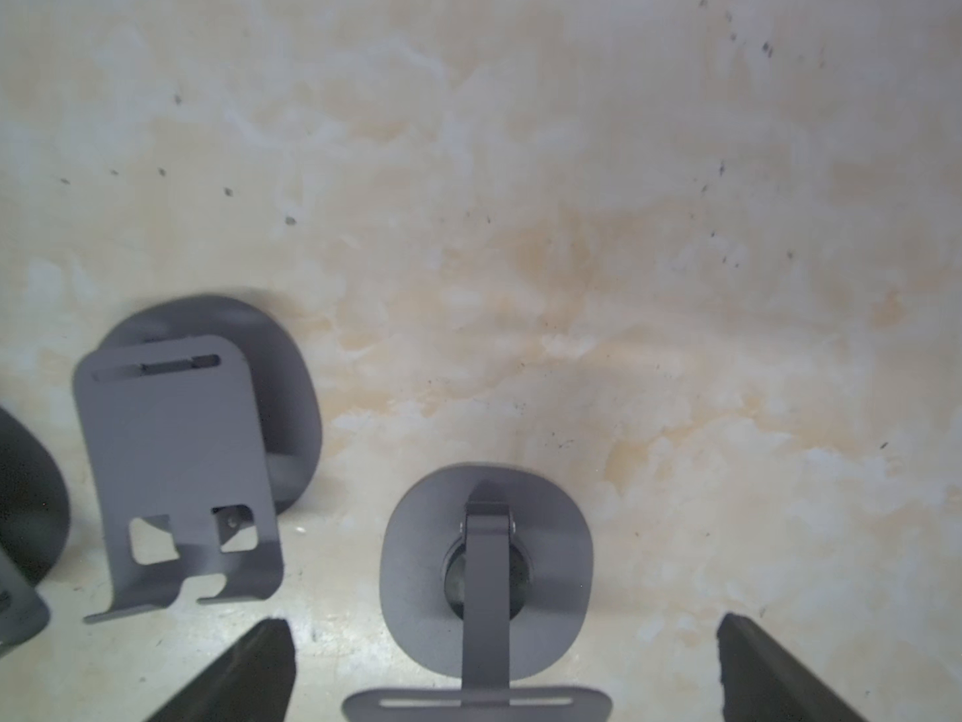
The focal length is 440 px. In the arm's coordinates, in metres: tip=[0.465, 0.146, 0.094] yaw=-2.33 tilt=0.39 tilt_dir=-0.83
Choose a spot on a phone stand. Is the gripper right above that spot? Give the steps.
Phone stand: at (484, 556)
Where the gripper would land: (504, 507)
Gap right in the image ≈ -0.007 m
Gap up in the image ≈ -0.012 m
Image right, in the arm's axes = (cos(yaw), sin(yaw)) = (cos(-2.33), sin(-2.33)) = (-0.688, -0.725)
Image up, in the arm's axes = (-sin(yaw), cos(yaw)) = (0.725, -0.688)
Move = gap right × image right + gap up × image up = -0.007 × (-0.688, -0.725) + (-0.012) × (0.725, -0.688) = (-0.004, 0.013) m
New position = tip + move = (0.465, 0.146) + (-0.004, 0.013) = (0.461, 0.159) m
Length of the move = √((-0.004)² + 0.013²) = 0.014 m
Lined up (within 0.02 m)? 0.014 < 0.02, so yes
